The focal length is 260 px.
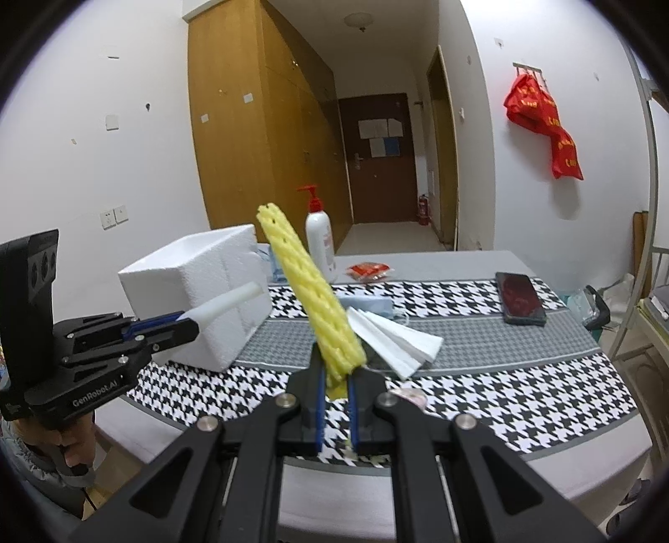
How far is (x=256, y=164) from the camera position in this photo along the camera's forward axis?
1.42 m

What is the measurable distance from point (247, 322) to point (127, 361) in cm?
27.1

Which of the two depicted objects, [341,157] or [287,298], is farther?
[341,157]

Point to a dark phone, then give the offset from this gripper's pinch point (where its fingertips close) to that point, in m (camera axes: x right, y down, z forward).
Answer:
[521, 298], offset (0.318, -0.013, 0.225)

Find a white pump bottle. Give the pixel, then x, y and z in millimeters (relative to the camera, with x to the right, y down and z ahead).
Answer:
(320, 238), at (-27, -86, 479)

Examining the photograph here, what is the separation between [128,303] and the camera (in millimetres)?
1019

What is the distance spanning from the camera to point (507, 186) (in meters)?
1.07

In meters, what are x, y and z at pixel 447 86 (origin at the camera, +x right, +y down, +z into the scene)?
(0.923, -1.626, 1.486)

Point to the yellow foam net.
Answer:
(312,301)

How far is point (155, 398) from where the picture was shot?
0.27 m

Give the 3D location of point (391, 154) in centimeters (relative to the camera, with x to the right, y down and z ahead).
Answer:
(84.5, -194.7, 344.2)

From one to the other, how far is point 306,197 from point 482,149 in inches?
55.09

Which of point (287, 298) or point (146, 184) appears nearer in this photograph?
point (287, 298)

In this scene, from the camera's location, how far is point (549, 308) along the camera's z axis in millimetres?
329

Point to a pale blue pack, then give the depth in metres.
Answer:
(368,303), 0.377 metres

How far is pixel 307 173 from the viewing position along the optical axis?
6.700 ft

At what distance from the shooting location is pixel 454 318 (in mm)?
362

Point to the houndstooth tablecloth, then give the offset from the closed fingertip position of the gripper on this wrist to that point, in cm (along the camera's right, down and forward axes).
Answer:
(502, 401), offset (18.1, 9.1, 8.4)

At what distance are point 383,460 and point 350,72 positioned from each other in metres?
4.37

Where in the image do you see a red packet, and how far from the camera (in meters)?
[370, 270], 0.508 meters

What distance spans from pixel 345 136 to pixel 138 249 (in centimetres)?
337.0

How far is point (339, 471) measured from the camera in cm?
18.5

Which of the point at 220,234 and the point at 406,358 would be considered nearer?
the point at 406,358
